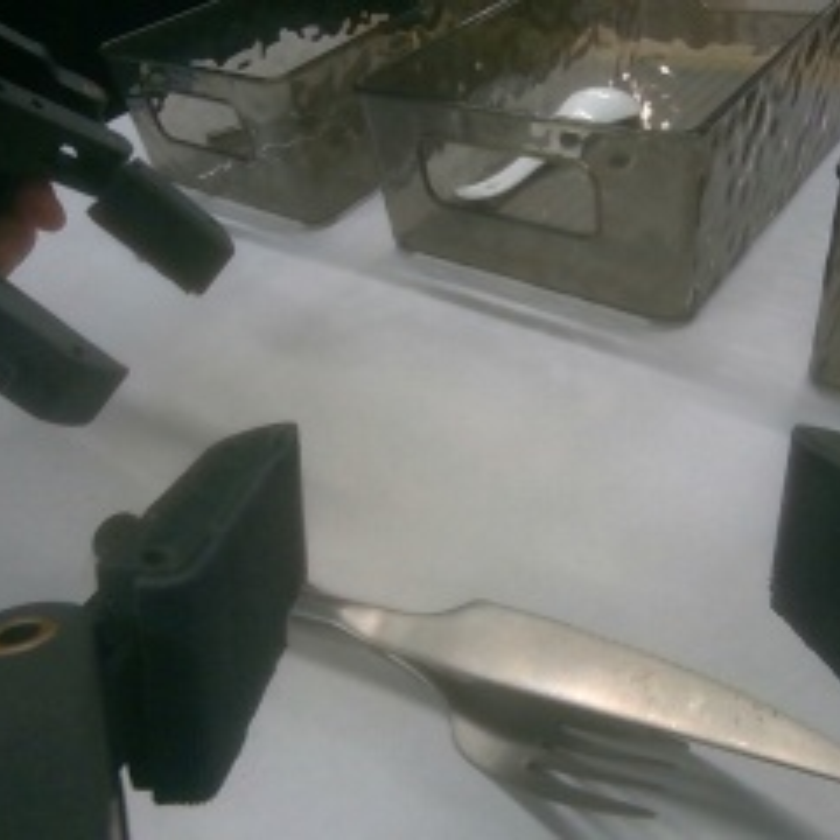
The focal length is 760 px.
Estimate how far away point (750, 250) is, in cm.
31.9
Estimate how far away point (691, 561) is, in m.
0.21
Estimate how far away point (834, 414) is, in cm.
24.7
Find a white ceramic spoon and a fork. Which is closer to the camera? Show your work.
White ceramic spoon: pixel (600, 103), depth ≈ 40.7 cm
Fork: pixel (579, 712), depth ≈ 18.7 cm
Depths: 18.7 < 40.7
Closer: fork
